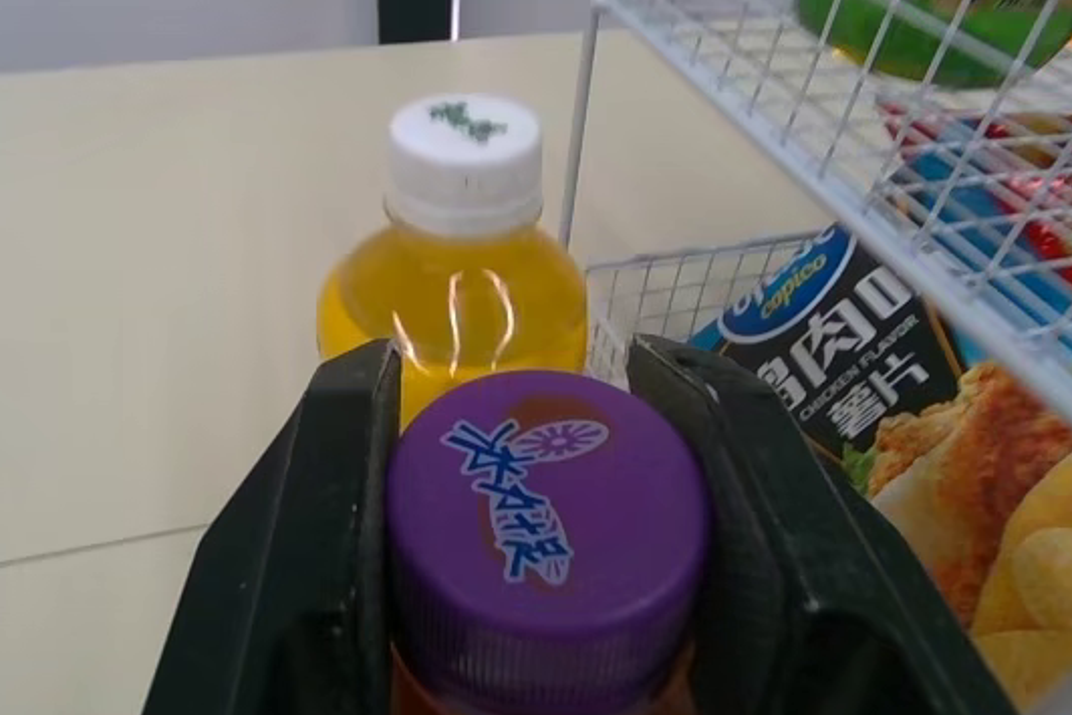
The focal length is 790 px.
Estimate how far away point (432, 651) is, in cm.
6.7
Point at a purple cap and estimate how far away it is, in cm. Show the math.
Pixel: (551, 512)
Opposite edges: (391, 546), (706, 546)
Span in pixels = 706 - 391 = 315 px
Actual span: about 2.7 cm
Distance = focal length * actual span / span in pixels = 790 * 2.7 / 315 = 6.8 cm
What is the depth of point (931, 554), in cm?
17.2
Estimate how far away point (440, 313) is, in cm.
14.8
